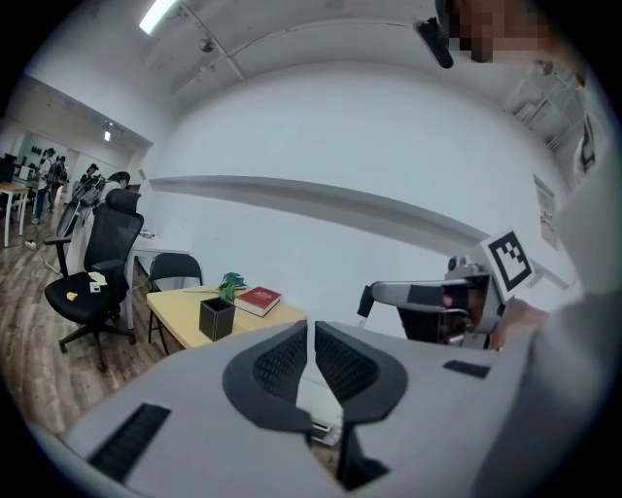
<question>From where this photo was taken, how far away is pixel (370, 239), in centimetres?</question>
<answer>The depth is 83.5 centimetres.</answer>
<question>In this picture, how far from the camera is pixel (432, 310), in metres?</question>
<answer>0.116 metres, roughly.</answer>
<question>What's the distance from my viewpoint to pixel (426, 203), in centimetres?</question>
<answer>Depth: 61.9 centimetres.</answer>
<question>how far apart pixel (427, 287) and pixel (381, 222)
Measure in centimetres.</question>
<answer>roughly 79.4 centimetres</answer>
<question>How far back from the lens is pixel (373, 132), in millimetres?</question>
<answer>Maybe 713 millimetres.</answer>
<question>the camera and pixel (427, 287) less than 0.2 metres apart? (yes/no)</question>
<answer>yes</answer>
